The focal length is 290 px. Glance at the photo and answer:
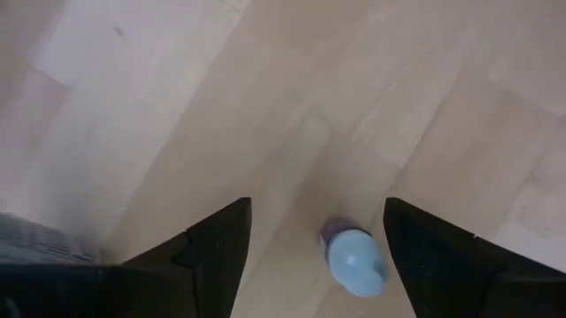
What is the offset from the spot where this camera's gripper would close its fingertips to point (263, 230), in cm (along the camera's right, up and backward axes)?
(-2.0, -1.0, -1.2)

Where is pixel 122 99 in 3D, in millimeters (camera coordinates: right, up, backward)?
(-70, 27, -122)

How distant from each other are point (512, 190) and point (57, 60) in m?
0.20

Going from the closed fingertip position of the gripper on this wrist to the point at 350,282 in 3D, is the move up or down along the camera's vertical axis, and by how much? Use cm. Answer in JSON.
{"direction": "down", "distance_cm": 1.8}

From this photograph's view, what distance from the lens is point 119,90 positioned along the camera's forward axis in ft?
0.40

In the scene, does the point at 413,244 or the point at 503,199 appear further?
the point at 503,199

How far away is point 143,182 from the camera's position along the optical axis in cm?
12.2

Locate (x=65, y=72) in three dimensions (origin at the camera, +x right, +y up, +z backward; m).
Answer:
(-0.095, 0.038, -0.122)

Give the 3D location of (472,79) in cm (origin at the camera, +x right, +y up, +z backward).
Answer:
(8.2, 3.6, -12.4)

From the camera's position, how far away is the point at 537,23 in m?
0.12

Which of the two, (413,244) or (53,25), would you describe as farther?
(53,25)

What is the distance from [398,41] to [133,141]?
0.12m

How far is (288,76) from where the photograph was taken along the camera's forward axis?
0.404ft

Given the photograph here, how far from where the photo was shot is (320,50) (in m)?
0.12

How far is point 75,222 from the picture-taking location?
0.12 m

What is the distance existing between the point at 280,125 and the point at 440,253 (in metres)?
0.08

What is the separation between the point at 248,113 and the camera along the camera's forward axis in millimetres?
123

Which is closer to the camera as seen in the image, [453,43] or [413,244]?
[413,244]

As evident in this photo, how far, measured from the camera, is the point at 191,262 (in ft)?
0.19

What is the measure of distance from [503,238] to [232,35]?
147mm

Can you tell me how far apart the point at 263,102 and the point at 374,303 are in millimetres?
99

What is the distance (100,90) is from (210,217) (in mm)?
84

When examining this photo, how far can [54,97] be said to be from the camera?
12.2 cm

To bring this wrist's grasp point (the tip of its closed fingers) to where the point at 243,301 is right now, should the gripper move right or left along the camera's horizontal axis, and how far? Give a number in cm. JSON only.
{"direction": "left", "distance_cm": 2.8}

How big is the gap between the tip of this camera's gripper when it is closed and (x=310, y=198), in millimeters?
13
